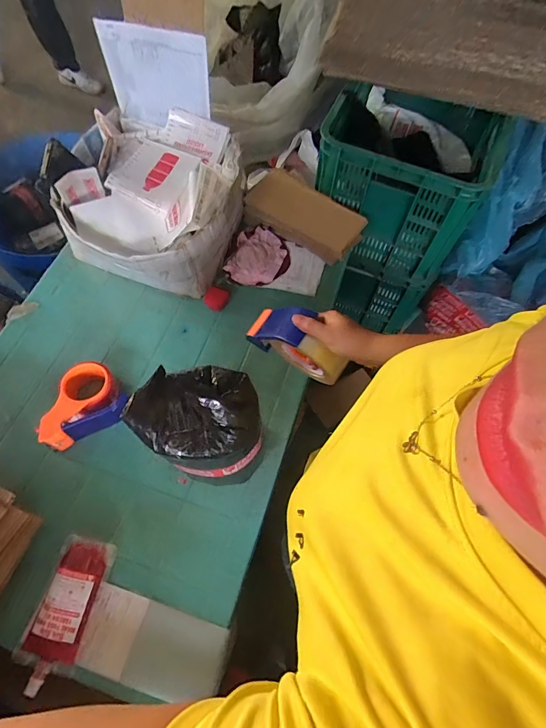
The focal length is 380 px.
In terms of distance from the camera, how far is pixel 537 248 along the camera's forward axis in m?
1.251

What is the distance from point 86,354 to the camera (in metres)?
0.790

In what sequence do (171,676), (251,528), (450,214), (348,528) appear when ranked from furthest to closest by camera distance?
(450,214) > (251,528) > (171,676) > (348,528)

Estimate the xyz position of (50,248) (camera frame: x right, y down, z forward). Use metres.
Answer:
(-0.767, -0.401, 1.327)

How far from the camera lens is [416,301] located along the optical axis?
3.897ft

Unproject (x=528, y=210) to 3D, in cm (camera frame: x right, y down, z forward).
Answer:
(79.6, -47.9, 119.7)

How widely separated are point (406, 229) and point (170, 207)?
21.34 inches

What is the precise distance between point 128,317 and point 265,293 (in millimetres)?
302

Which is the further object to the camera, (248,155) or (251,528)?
(248,155)

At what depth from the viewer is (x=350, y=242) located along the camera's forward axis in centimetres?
85.1

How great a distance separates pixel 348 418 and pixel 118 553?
487 mm

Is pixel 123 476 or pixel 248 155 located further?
pixel 248 155

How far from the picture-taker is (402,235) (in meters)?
0.932

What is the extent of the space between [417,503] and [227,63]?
153.4 cm

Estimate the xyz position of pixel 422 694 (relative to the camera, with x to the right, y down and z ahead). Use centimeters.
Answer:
(5.0, 11.1, 12.9)

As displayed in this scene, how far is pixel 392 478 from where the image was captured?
232 mm

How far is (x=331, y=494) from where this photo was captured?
0.258 meters

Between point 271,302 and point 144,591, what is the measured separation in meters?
0.590

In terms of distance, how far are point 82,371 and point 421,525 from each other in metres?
0.665

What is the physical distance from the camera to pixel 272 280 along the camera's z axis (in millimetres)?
855

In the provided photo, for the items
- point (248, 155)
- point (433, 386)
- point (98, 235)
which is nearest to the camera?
point (433, 386)

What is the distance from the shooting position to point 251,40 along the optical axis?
3.684ft

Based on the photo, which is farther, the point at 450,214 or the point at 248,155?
the point at 248,155
